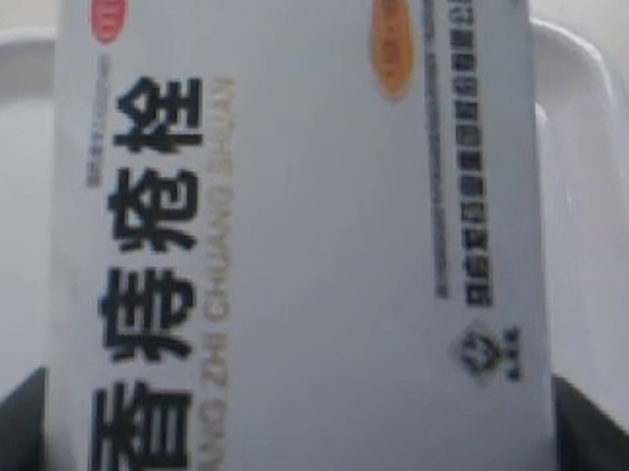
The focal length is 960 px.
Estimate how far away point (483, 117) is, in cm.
10.3
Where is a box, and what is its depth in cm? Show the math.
Pixel: (300, 382)
Endpoints: (54, 315), (544, 313)
Size in pixels = √((544 − 54)² + (315 − 313)²) = 490 px
Real size ≈ 5.0 cm
Depth = focal length × real size / size in pixels = 960 × 5.0 / 490 = 9.8 cm
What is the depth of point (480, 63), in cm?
10.4
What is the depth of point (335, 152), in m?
0.101
